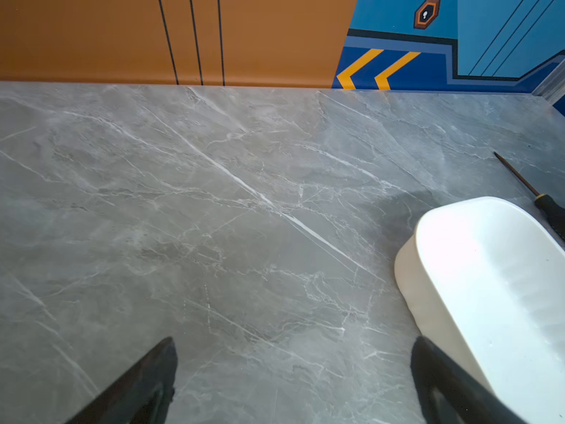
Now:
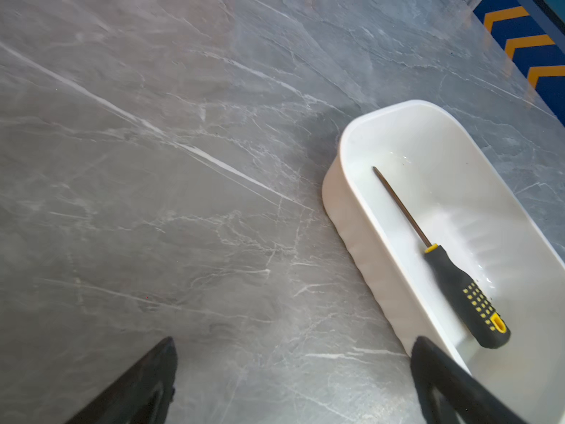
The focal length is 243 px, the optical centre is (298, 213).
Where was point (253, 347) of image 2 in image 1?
[326, 397]
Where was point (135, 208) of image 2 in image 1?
[249, 258]
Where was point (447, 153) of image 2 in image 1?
[524, 246]
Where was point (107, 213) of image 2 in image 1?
[232, 260]
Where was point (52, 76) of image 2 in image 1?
[211, 161]
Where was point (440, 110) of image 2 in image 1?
[514, 206]
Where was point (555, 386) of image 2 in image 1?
out of view
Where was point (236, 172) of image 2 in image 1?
[322, 239]
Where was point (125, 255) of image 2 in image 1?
[240, 293]
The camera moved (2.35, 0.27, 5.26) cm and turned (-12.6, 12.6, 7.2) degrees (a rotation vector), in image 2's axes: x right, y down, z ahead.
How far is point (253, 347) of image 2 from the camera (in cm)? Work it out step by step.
Match in image 1: (326, 397)
Lens distortion: small, but non-square pixels can throw off triangulation
Depth ≈ 17.8 cm
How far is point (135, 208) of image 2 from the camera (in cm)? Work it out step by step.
Match in image 1: (249, 258)
Lens distortion: small
With the camera's turn undone = (249, 258) rotated by (12.6, -12.6, -7.2) degrees = (194, 215)
Disparity in x = 194 − 135 = 59 px
Pixels from centre = 194 − 298 = -104 px
Depth = (focal length × move right − pixels from centre × move ahead) ÷ disparity = (243 × 2.35 − (-104) × 5.26) ÷ 59 = (571.05 − (-547.04)) ÷ 59 = 1118.09 ÷ 59 = 19.0 cm
